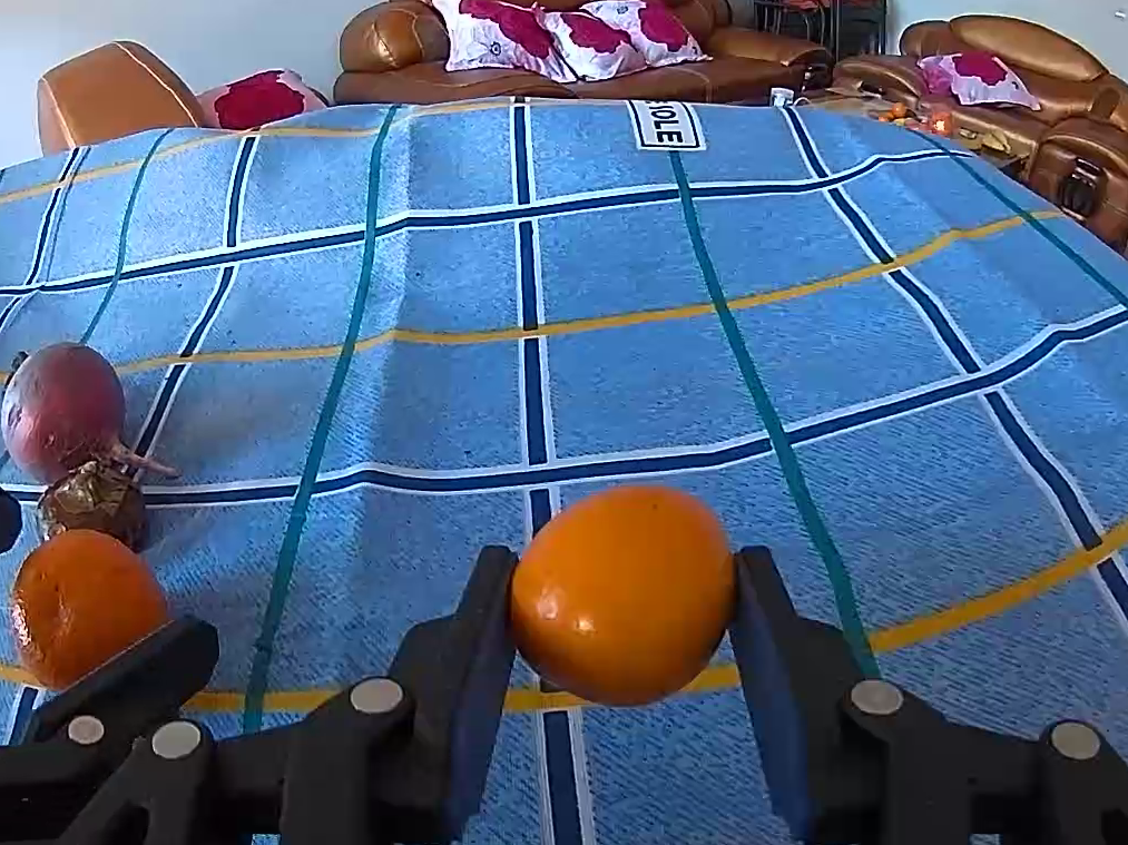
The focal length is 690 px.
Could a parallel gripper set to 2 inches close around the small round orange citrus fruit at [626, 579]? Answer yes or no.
Yes
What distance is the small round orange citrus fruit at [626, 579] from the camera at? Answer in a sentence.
In camera coordinates, the small round orange citrus fruit at [626, 579] has a depth of 3.9 inches.
